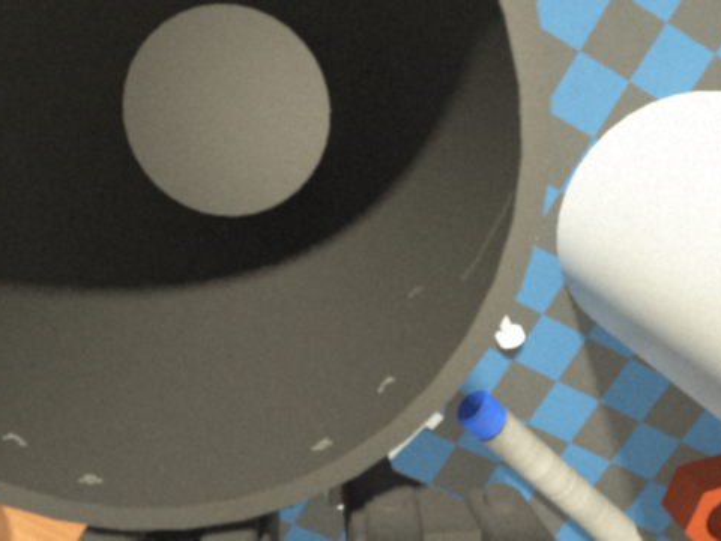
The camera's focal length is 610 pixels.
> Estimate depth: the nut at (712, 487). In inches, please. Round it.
8
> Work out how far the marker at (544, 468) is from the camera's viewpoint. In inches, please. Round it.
7
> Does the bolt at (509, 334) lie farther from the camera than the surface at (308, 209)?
yes
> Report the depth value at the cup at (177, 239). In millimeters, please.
137
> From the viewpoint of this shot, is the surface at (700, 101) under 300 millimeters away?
yes
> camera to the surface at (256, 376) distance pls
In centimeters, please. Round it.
9
